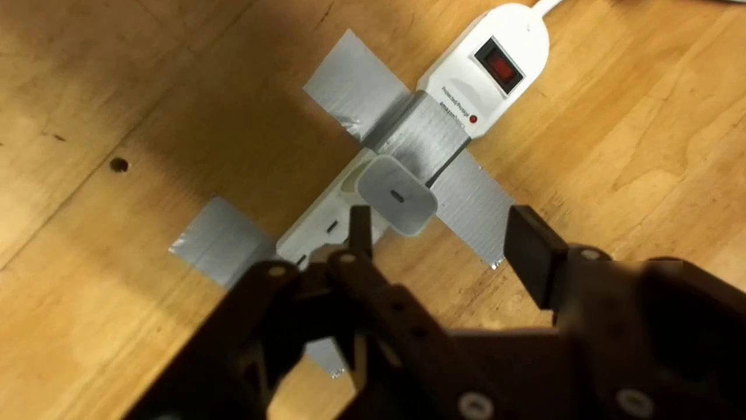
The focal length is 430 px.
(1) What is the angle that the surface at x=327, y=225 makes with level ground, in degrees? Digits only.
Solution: 2
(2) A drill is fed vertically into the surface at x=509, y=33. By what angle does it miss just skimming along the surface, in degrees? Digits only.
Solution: 79
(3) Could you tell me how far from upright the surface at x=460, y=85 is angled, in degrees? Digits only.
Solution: 79
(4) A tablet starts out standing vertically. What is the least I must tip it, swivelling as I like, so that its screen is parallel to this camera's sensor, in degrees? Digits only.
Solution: 74
